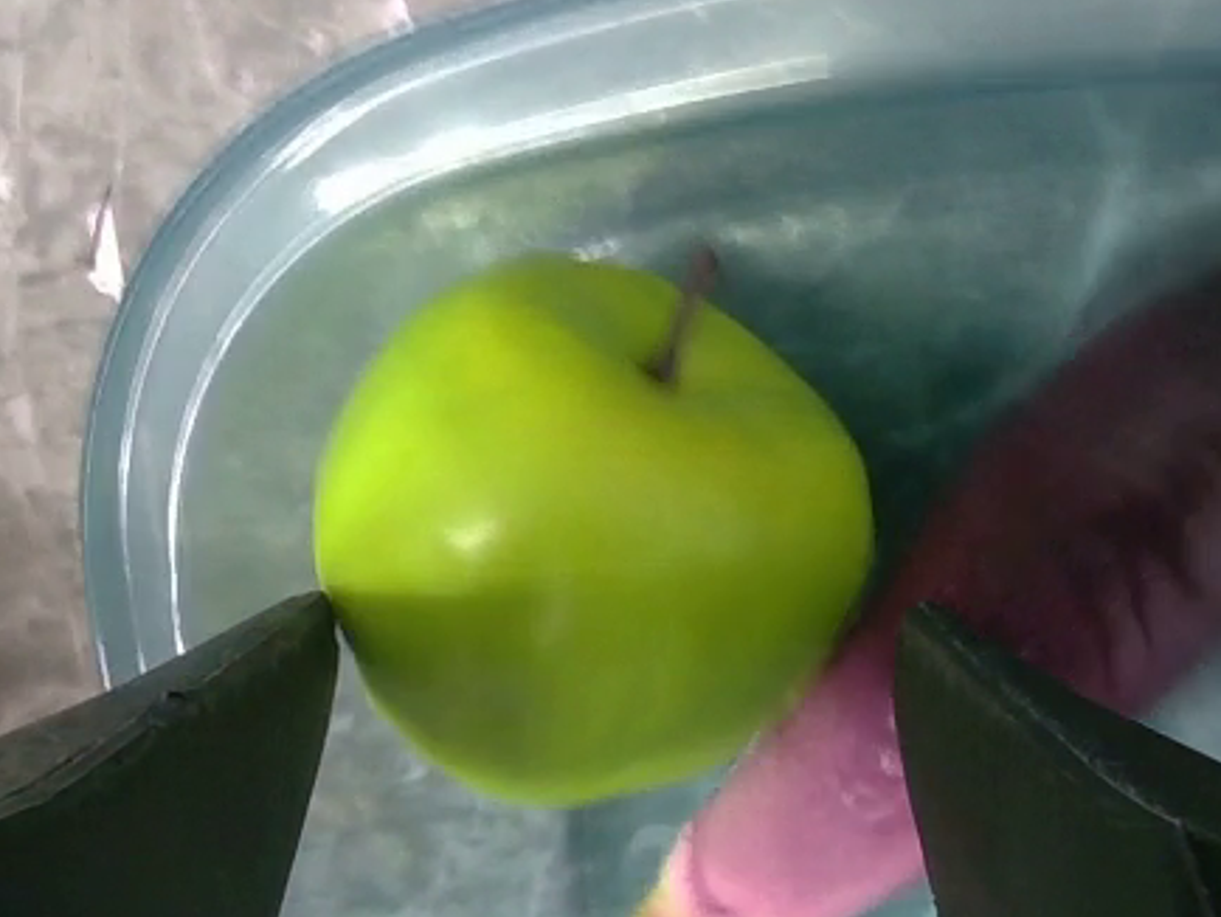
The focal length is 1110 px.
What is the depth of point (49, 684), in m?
0.284
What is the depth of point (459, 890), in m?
0.254
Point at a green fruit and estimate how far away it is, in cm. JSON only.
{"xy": [597, 524], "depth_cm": 13.2}
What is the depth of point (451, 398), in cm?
13.8
